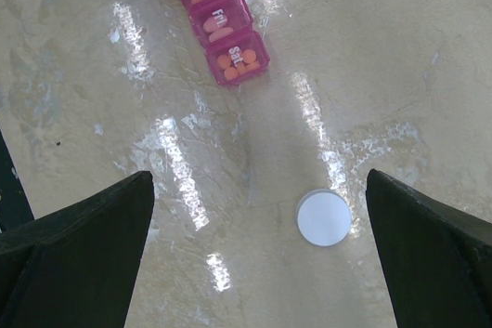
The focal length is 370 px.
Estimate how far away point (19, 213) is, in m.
0.28
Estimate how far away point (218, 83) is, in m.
0.26
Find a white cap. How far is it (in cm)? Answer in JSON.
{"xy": [324, 216], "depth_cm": 25.9}
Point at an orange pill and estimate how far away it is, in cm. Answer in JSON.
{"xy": [250, 55], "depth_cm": 25.0}
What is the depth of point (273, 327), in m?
0.27
